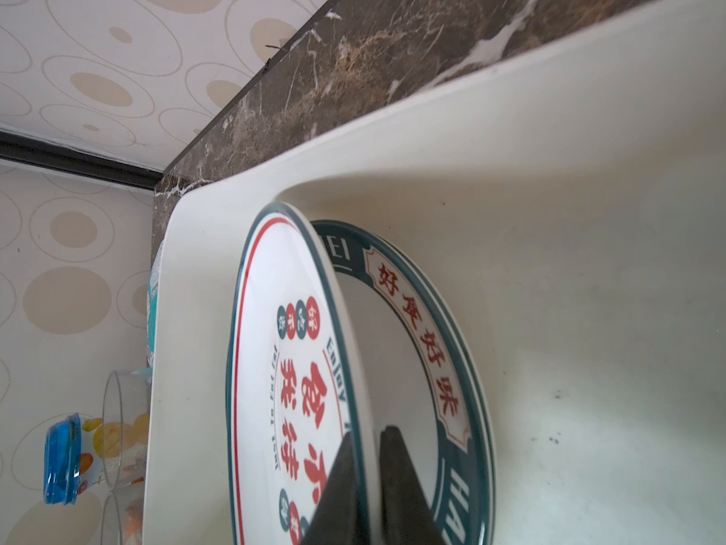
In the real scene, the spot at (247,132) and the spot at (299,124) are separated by 96 millimeters, point to point.
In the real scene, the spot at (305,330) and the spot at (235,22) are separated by 301 millimeters, point to point.
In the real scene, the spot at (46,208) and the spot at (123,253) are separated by 118 millimeters, point to point.
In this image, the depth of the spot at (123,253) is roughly 583 millimeters.
